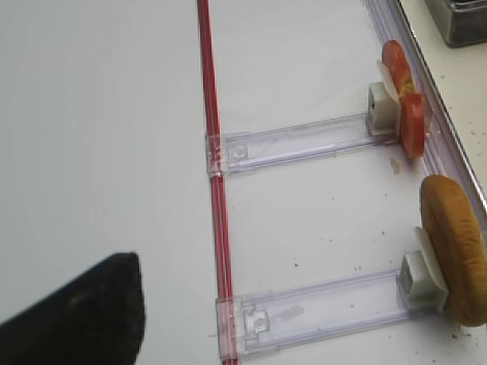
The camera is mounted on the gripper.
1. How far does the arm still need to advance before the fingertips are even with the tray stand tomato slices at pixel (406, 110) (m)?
0.243 m
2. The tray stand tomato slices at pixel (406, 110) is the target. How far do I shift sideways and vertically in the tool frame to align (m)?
right by 0.067 m / down by 0.022 m
